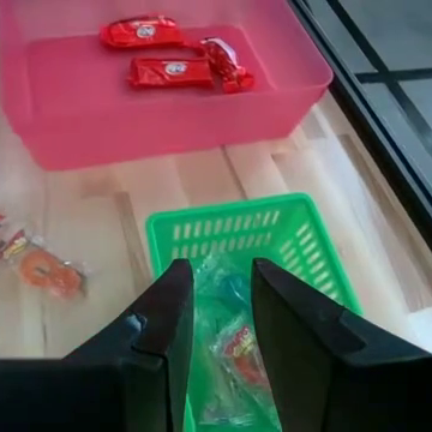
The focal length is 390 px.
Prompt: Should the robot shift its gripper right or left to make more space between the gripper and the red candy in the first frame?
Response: right

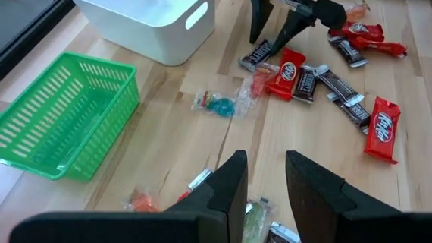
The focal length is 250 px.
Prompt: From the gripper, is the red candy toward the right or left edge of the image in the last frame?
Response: right

